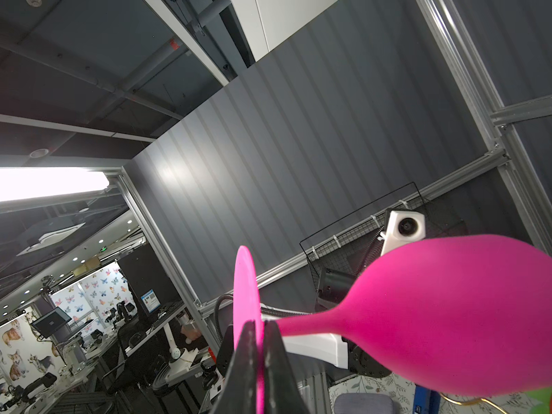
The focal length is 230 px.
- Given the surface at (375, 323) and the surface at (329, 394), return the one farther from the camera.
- The surface at (329, 394) is farther.
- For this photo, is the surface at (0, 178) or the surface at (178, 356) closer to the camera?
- The surface at (0, 178), I think.
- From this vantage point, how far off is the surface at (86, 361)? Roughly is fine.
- 94in, roughly.
